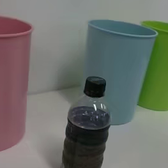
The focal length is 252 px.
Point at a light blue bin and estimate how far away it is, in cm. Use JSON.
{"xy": [119, 69], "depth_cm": 54.6}
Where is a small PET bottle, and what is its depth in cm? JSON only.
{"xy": [85, 143], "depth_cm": 37.6}
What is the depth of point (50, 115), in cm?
61.4
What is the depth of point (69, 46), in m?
0.697
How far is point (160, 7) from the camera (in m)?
0.806
